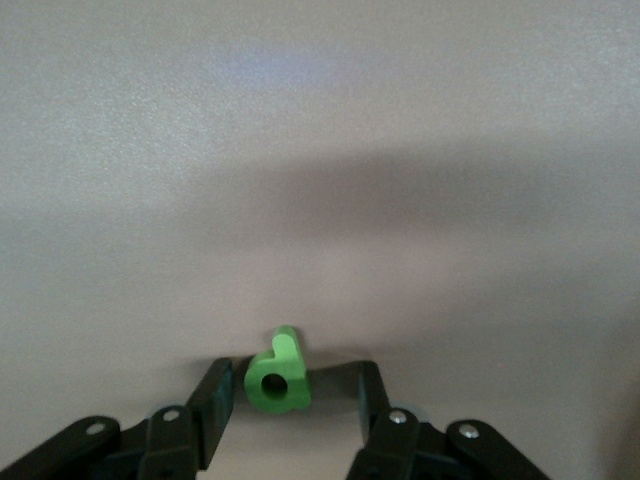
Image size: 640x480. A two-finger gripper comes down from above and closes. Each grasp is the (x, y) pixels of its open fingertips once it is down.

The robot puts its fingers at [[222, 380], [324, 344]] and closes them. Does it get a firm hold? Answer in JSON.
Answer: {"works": true}

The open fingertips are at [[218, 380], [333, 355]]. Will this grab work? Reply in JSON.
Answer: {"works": true}

